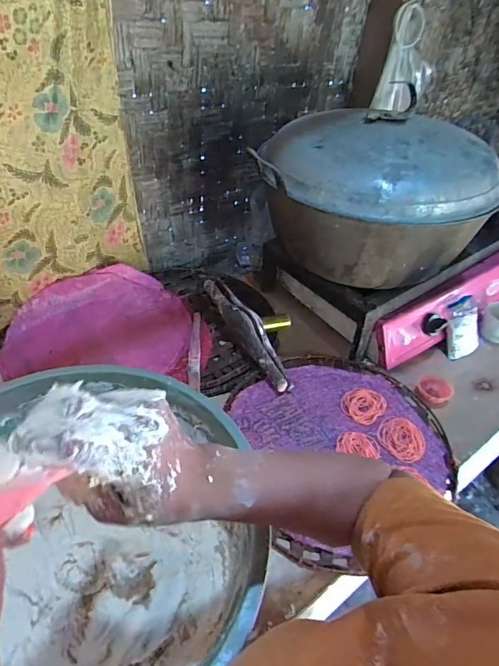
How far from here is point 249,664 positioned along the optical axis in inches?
12.65

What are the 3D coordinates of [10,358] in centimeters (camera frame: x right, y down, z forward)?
(-45.7, 4.9, 80.7)

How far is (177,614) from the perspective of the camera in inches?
19.10

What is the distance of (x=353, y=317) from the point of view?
0.803 metres

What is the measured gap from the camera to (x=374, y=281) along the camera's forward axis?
0.767 m

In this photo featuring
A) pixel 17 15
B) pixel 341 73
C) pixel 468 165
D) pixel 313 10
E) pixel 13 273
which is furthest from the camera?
pixel 341 73

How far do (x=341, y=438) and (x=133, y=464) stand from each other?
53.3cm

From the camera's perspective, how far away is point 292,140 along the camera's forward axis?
2.516ft

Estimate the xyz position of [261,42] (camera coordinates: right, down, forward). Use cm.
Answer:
(2.9, -67.6, 98.5)

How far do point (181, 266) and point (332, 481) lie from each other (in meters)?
0.910

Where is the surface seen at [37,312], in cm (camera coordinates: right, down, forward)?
(-44.2, -4.2, 87.9)

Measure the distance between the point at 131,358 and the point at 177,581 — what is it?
41.0 centimetres

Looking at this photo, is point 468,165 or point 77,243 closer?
point 468,165

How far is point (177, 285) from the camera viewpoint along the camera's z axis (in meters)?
1.027

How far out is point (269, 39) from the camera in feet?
3.243

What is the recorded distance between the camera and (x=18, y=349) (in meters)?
0.830

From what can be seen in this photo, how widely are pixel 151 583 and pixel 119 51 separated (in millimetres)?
898

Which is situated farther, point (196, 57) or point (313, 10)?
point (313, 10)

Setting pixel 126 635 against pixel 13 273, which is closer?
pixel 126 635

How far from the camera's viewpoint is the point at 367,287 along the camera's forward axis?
0.781 m

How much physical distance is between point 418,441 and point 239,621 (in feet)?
1.464

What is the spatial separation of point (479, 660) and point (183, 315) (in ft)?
2.548

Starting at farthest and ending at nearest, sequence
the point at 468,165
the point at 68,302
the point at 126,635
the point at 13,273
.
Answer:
the point at 68,302 → the point at 13,273 → the point at 468,165 → the point at 126,635
